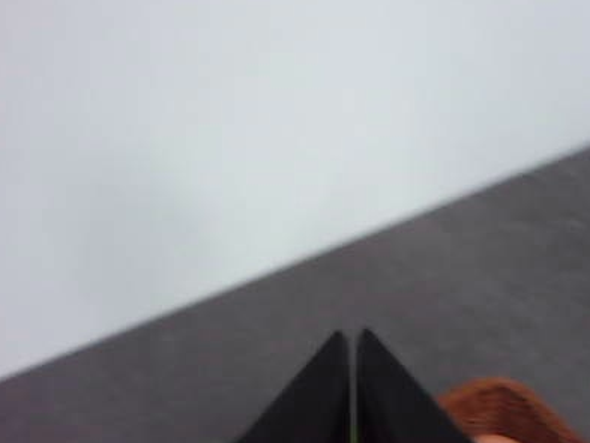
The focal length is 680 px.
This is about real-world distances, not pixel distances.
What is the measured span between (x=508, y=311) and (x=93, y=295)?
43.8cm

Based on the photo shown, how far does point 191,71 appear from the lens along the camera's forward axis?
2.229ft

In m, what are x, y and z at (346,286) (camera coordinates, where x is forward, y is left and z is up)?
(0.781, -0.058, -0.074)

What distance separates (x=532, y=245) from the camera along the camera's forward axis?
0.773 meters

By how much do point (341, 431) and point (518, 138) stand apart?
836mm

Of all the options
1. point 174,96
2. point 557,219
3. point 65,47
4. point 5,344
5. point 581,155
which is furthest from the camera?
point 581,155

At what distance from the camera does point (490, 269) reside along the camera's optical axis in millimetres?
752

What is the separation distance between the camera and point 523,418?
20.49 inches

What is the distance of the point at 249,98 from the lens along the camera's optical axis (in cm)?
71.4

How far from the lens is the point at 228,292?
0.814m

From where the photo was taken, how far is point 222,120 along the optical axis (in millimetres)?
715

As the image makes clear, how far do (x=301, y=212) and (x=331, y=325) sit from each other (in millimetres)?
146

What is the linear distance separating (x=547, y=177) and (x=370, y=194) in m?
0.251

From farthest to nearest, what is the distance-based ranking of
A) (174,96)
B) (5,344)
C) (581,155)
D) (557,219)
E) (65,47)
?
(581,155)
(557,219)
(5,344)
(174,96)
(65,47)

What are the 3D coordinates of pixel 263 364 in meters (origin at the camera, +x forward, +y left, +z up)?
(0.702, 0.031, -0.144)

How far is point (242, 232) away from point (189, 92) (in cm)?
17.9

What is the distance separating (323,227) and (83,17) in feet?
1.178

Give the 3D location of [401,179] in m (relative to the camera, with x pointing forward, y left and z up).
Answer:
(0.839, -0.132, 0.052)

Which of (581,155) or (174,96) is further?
(581,155)

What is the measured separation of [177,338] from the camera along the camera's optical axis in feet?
2.506

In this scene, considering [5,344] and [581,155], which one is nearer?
[5,344]

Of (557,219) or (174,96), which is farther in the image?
(557,219)

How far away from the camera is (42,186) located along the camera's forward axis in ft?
2.235
